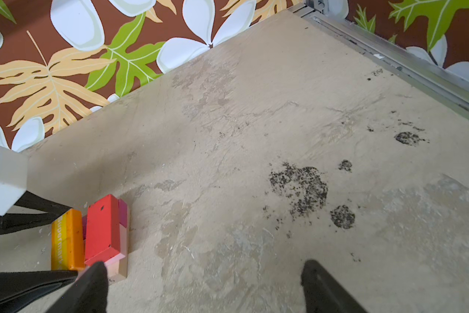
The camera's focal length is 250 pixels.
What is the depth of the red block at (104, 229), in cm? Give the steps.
True size ≈ 3.2 cm
Endpoints: (87, 231), (119, 228)
Apparent size = √((119 - 87)² + (231 - 228)²) = 32 px
Depth = focal length × true size / apparent size = 250 × 3.2 / 32 = 25.0 cm
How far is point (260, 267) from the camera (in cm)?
20.9
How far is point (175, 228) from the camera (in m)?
0.264
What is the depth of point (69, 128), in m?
0.511
